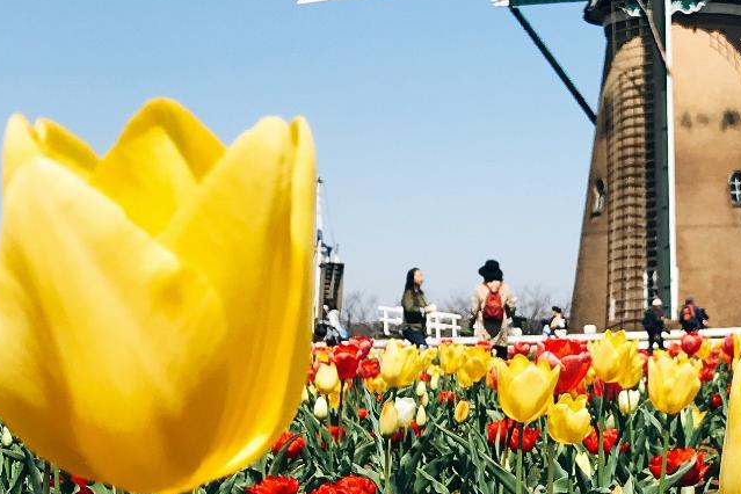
So how long's the tulip petal @ 254,277? [millimetres]
64mm
Give me the range from the camera to the yellow tulip @ 150,298. [millimetres]
361mm
